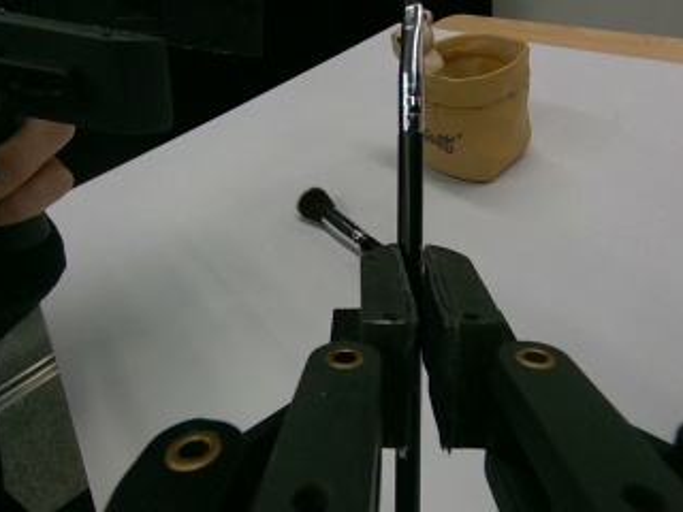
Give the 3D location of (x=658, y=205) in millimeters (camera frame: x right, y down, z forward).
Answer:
(185, -29, 258)

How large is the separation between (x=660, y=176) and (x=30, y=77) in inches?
12.51

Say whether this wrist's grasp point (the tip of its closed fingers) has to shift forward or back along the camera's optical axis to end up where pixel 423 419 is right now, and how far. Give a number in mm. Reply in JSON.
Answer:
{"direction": "forward", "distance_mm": 94}

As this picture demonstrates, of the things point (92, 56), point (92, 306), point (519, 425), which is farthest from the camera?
point (92, 306)

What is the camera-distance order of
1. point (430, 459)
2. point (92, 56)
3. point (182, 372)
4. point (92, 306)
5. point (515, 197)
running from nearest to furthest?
point (92, 56)
point (430, 459)
point (182, 372)
point (515, 197)
point (92, 306)

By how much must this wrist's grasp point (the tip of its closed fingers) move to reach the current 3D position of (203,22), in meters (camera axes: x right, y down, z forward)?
(-0.072, -0.102, 0.081)

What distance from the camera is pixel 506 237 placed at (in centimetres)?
27.3

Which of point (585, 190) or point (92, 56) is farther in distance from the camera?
point (585, 190)

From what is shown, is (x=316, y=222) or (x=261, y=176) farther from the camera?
(x=261, y=176)

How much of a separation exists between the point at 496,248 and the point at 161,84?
0.20 meters

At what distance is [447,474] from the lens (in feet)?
0.61

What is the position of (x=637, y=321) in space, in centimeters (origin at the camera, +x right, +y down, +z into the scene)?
(14.0, 3.1, 21.1)

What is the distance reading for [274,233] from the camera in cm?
34.0

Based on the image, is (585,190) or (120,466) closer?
(120,466)

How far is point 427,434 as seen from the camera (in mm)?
201

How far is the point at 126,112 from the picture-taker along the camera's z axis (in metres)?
0.12

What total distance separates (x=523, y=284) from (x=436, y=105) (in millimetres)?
128

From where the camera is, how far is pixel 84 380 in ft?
0.93

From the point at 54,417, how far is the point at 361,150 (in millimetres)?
1231

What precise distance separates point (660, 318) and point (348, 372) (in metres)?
0.20

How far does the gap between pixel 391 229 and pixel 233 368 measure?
13.2 cm

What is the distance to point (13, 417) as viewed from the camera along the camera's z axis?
126.9 cm

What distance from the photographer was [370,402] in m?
0.06

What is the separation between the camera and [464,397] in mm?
74

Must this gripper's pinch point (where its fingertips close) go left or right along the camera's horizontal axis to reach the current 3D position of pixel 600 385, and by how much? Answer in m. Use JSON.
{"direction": "right", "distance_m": 0.097}

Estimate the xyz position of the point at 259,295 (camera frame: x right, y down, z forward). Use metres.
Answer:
(-0.051, 0.025, 0.296)

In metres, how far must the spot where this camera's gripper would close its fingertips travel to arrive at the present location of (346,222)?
0.20
